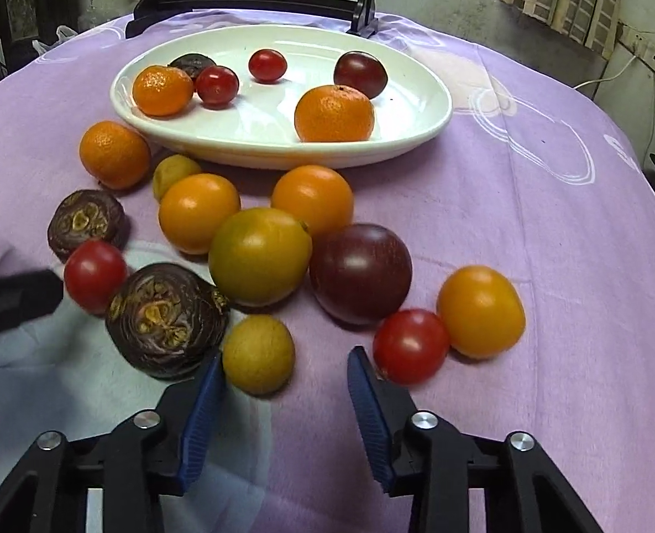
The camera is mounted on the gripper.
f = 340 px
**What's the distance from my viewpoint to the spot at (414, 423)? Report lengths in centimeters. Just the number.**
7.6

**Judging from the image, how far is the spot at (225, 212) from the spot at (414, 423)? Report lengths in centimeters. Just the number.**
10.5

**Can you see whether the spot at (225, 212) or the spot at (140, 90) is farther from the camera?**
spot at (140, 90)

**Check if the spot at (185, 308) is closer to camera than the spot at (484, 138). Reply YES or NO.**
YES

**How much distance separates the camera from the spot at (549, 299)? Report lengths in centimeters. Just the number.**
16.0

